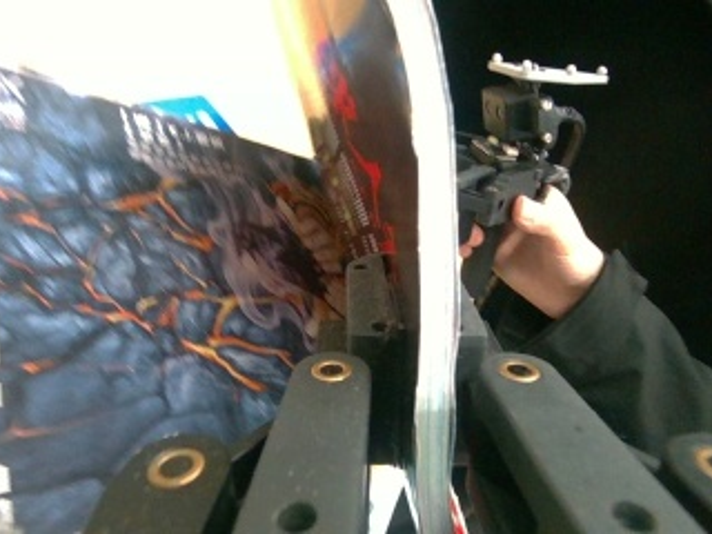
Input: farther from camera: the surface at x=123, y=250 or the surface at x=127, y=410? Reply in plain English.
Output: Ranking the surface at x=123, y=250 and the surface at x=127, y=410 by depth, the farther comes out as the surface at x=123, y=250.
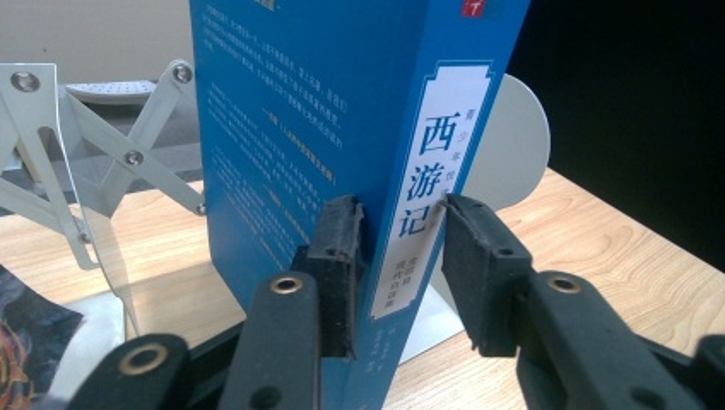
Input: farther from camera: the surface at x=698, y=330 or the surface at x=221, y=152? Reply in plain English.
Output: Ranking the surface at x=698, y=330 and the surface at x=221, y=152 by depth, the farther comes out as the surface at x=698, y=330.
